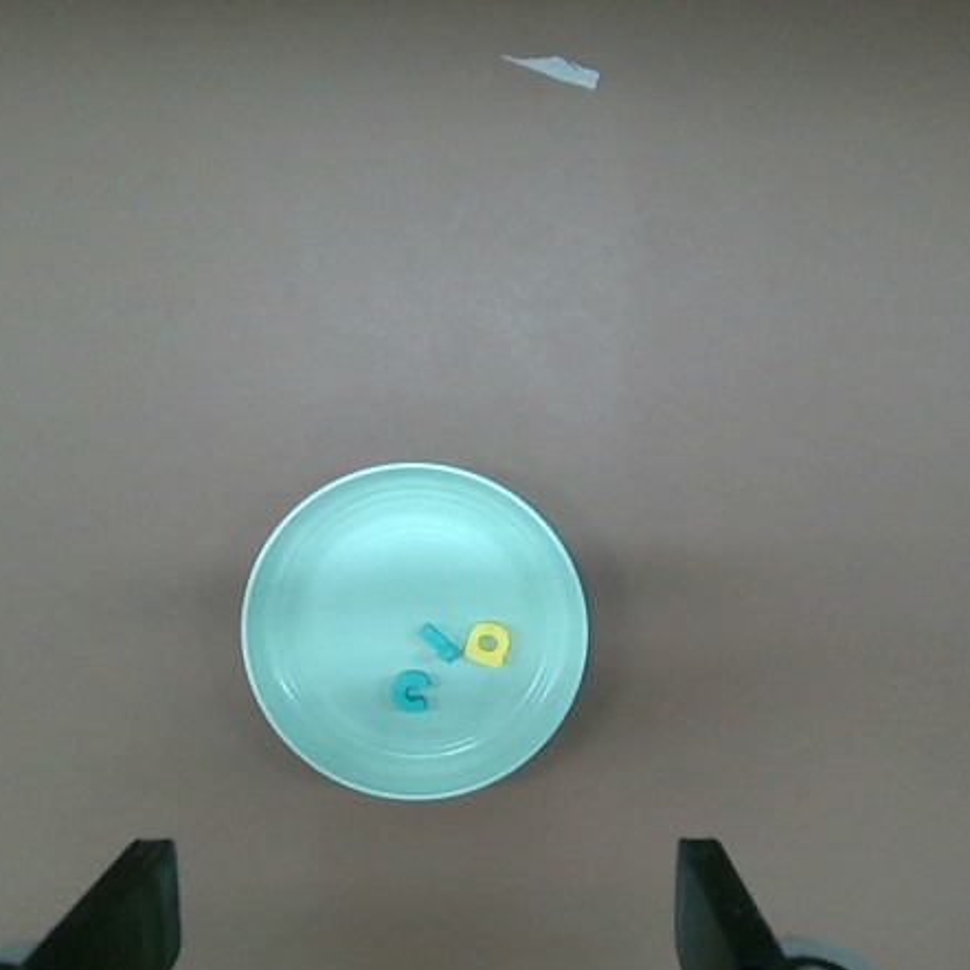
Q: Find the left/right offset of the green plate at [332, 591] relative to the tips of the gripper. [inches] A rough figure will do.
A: Left 3in.
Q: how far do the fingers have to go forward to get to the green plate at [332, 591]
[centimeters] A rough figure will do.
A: About 34cm.
